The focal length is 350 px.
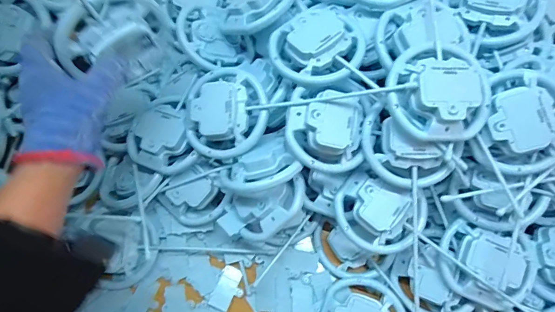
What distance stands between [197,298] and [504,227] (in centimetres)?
37.5

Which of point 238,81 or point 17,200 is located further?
point 238,81

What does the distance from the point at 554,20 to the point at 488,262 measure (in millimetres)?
309

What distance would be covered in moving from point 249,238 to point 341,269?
5.06 inches

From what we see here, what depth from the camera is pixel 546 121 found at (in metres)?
0.337

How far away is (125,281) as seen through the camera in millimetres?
446

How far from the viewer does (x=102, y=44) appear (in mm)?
318

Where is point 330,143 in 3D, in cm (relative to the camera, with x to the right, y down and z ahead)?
(5.5, -1.3, 36.3)

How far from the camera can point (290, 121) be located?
0.373 m

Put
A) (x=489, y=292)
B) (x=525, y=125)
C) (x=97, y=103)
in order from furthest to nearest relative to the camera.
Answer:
(x=489, y=292)
(x=525, y=125)
(x=97, y=103)

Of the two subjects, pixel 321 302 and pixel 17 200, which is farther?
pixel 321 302

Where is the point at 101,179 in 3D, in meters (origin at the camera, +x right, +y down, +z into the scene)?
(-0.235, 0.032, 0.471)

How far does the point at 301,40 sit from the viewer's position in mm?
380

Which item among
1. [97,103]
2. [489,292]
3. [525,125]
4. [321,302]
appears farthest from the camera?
[321,302]

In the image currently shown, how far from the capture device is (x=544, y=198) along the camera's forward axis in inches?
15.23

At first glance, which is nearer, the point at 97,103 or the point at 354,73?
the point at 97,103

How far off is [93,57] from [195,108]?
113 mm

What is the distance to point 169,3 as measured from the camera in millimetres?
514

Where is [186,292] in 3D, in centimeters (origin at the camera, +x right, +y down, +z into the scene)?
(-11.6, 17.4, 45.0)

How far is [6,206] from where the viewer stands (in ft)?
0.875

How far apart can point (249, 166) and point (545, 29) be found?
0.380m

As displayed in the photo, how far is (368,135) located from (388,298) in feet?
0.641

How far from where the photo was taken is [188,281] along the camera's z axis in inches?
17.90
